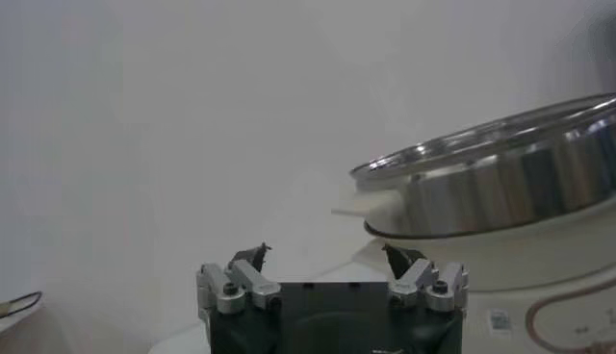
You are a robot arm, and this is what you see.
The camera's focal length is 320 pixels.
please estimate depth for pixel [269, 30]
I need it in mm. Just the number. 657
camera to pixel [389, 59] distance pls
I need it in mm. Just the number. 717
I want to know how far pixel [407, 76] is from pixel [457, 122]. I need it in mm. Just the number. 167
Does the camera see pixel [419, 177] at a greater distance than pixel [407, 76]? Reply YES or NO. NO
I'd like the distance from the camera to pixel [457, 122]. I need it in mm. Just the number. 758
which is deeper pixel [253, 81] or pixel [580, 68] pixel [580, 68]
